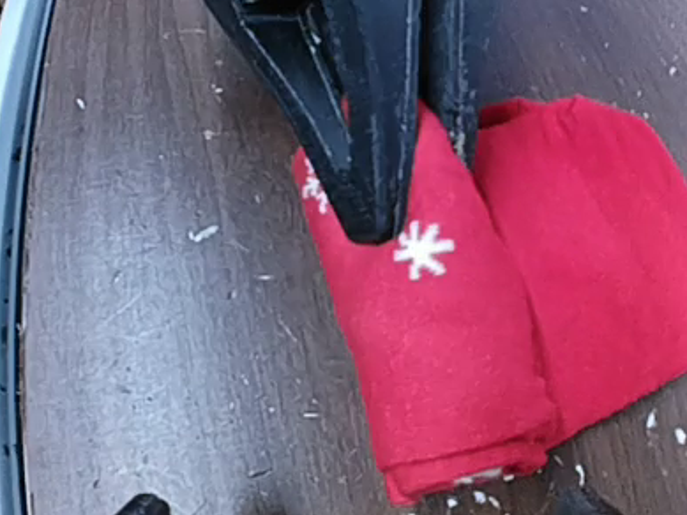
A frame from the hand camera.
The scene depth at the surface at column 297, row 66 is 133 mm.
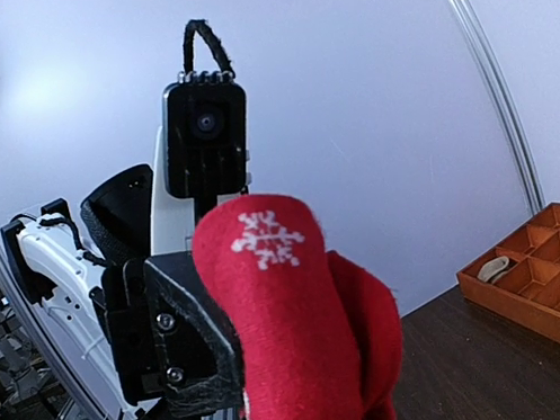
The scene depth at the surface at column 428, row 122 is 653 mm.
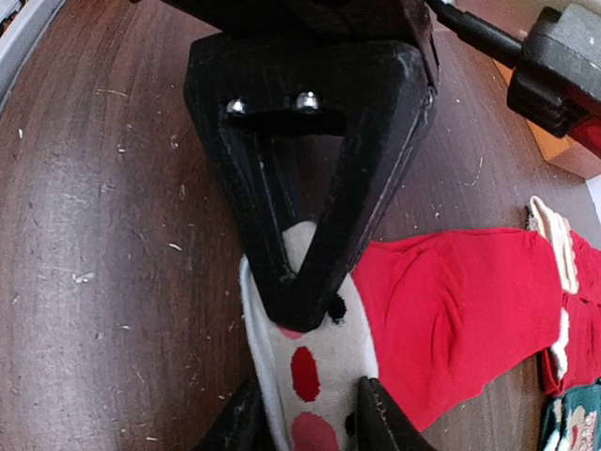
The scene depth at the surface at column 485, row 135 is 236 mm.
